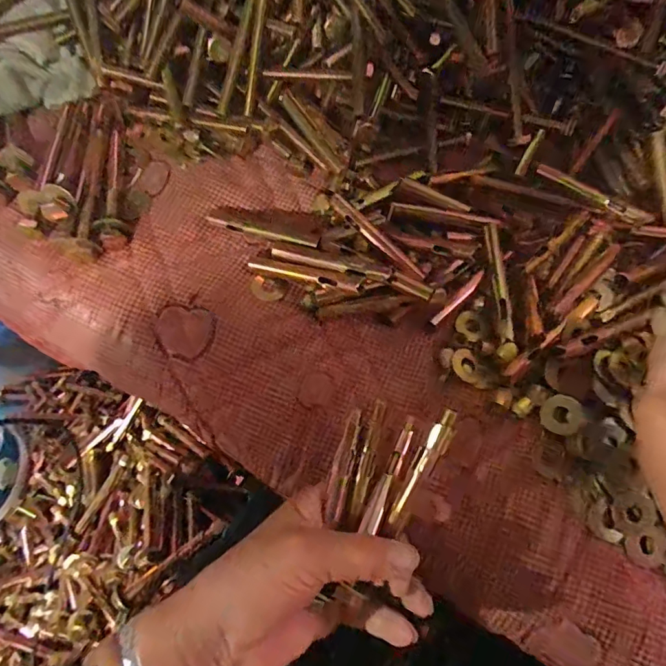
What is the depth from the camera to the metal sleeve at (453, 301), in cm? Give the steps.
Edges: (431, 325), (484, 272)
Real span parallel to the image plane ≈ 5.1 cm
Span in pixels = √((484 − 431)² + (325 − 272)²) = 75 px
Focal length ≈ 480 px
Depth = focal length × real span / span in pixels = 480 × 5.1 / 75 = 32.6 cm
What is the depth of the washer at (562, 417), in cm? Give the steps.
Edges: (539, 415), (586, 415)
Real span parallel to the image plane ≈ 2.9 cm
Span in pixels = 586 − 539 = 47 px
Depth = focal length × real span / span in pixels = 480 × 2.9 / 47 = 29.6 cm
